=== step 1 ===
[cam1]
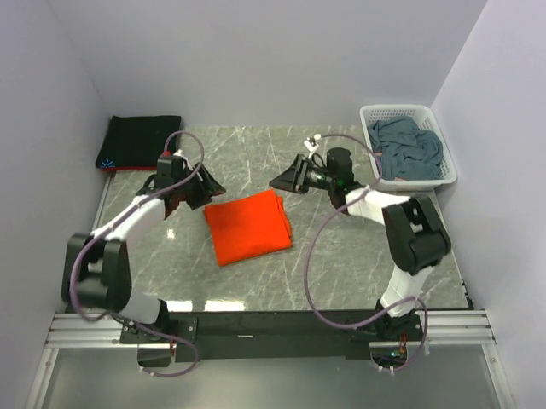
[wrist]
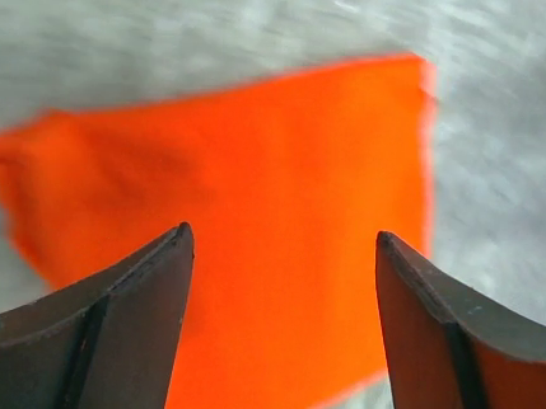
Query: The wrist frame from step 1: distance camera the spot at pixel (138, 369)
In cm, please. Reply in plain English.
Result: The distance from the camera to the spot at pixel (138, 369) is 10.7cm.
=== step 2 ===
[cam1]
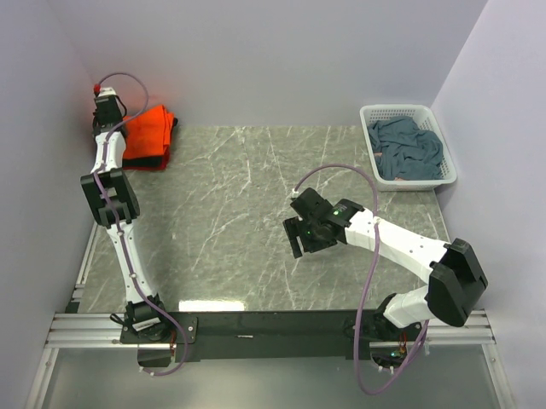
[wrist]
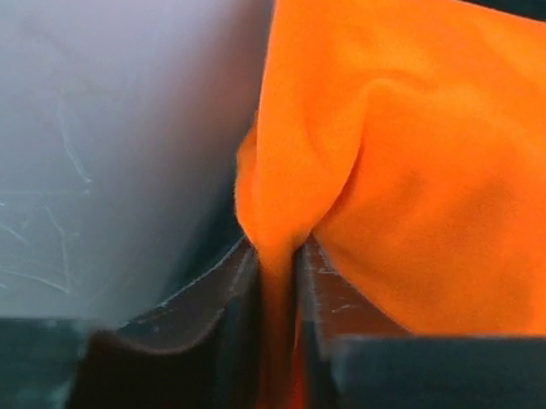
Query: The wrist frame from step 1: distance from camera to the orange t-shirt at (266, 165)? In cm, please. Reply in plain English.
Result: The z-distance from the camera to the orange t-shirt at (266, 165) is 25.9cm.
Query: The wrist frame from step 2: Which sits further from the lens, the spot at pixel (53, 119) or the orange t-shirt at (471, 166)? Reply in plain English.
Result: Of the two, the orange t-shirt at (471, 166) and the spot at pixel (53, 119), the farther is the orange t-shirt at (471, 166).
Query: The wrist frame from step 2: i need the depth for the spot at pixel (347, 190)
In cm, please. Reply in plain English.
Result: Relative to the camera, the spot at pixel (347, 190) sits at a depth of 16.2cm.
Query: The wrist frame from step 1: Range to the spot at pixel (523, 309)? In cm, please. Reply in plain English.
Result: The camera sees the spot at pixel (523, 309) at a depth of 53.4cm.
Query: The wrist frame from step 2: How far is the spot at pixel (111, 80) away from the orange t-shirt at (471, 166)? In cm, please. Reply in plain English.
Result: The orange t-shirt at (471, 166) lies at a distance from the spot at pixel (111, 80) of about 11.2cm.
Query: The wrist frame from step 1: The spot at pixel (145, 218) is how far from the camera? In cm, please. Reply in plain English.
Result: The camera is separated from the spot at pixel (145, 218) by 22.9cm.
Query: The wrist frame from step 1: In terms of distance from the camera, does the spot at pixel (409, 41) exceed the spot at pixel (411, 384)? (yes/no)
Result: yes
